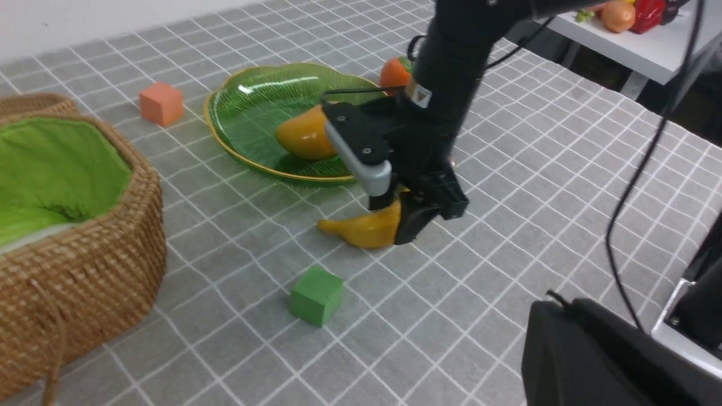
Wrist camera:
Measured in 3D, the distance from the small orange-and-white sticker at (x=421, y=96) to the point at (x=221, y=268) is 25.8 cm.
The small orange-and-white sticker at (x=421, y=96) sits 42.5 cm from the camera.
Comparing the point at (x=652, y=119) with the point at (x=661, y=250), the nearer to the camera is the point at (x=661, y=250).
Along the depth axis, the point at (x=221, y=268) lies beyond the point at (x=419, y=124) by 8.3 cm.
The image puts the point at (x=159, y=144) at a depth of 63.0 cm.
